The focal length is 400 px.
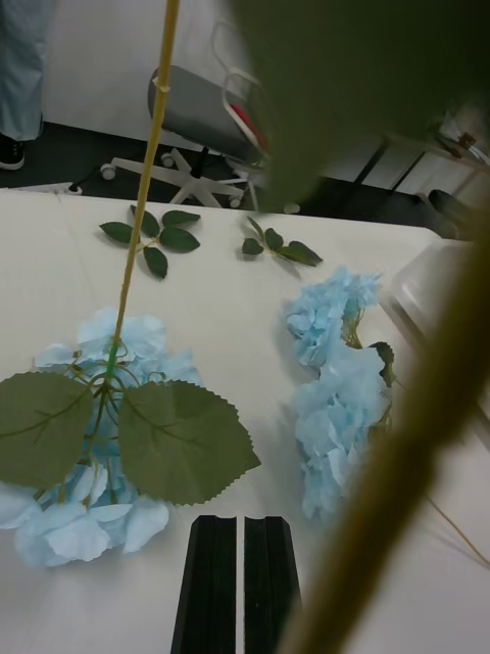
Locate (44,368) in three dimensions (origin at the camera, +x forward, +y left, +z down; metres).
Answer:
(0.306, 0.152, 0.032)

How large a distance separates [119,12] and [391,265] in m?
1.593

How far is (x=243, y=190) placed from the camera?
2.081 m

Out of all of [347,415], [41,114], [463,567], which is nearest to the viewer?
[347,415]

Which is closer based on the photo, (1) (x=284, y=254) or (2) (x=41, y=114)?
(1) (x=284, y=254)

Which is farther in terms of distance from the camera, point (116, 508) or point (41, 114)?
point (41, 114)

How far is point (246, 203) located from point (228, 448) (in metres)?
1.989

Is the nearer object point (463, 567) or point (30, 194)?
point (463, 567)

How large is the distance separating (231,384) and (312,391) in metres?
0.080

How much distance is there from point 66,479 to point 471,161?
2.465 meters

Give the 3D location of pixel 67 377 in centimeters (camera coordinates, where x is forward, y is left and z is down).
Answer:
(27.3, 12.0, 3.4)

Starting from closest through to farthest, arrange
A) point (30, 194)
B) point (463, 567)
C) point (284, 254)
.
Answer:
point (463, 567) < point (30, 194) < point (284, 254)

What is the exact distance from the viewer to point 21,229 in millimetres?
401

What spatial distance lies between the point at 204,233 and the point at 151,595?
16.21 inches

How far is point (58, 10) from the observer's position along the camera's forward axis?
1485 millimetres

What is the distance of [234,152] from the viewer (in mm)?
1490

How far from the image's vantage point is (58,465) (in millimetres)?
239

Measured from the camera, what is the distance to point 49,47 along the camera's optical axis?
5.129ft

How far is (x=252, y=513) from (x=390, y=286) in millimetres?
496

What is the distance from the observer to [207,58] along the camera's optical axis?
1.852m

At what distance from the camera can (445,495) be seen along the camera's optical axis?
0.438 m

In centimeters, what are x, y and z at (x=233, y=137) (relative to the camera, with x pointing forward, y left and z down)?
(144.9, 3.4, -69.1)

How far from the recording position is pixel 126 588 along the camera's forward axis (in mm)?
255
